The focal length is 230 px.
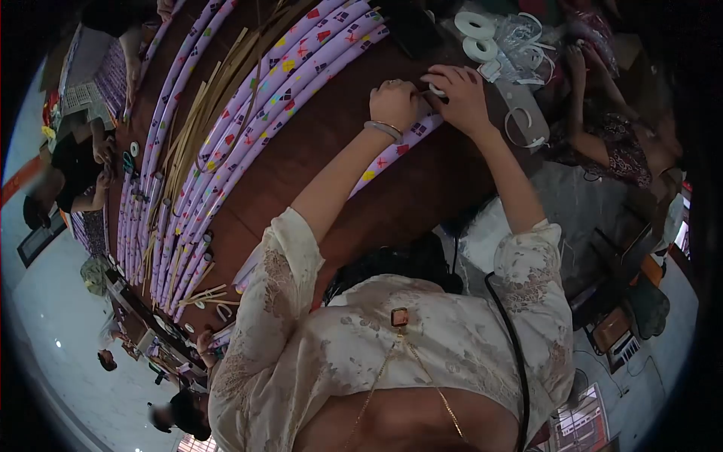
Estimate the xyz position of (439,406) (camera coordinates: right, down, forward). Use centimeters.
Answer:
(6.8, 14.2, 13.6)

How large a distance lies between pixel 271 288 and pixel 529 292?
11.81 inches

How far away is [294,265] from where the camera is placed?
26.3 cm

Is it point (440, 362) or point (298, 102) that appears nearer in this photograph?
point (440, 362)

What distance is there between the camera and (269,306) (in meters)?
0.226

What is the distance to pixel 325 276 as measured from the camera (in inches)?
20.06

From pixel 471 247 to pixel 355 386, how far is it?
695 mm

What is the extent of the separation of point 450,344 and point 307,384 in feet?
0.457

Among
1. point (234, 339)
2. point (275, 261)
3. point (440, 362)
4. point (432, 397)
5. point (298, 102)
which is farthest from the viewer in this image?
point (298, 102)

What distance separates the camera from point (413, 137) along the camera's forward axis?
1.225ft

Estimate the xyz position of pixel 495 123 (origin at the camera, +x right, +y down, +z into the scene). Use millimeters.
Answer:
(281, -213, 363)

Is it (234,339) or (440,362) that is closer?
(440,362)

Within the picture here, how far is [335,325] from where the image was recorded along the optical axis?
0.782 feet

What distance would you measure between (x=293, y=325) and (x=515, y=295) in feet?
0.870

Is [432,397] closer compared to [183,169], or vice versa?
[432,397]

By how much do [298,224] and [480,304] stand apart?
238 millimetres

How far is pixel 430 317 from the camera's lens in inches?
8.70

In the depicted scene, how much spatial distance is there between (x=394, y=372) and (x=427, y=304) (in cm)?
9.0

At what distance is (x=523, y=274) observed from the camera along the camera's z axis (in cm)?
23.8

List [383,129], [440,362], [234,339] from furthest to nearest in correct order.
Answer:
[383,129]
[234,339]
[440,362]

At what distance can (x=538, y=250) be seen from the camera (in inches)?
10.14

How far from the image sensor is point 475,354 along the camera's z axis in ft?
0.551

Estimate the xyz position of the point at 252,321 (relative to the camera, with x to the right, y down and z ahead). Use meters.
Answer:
(-0.107, 0.096, 0.213)
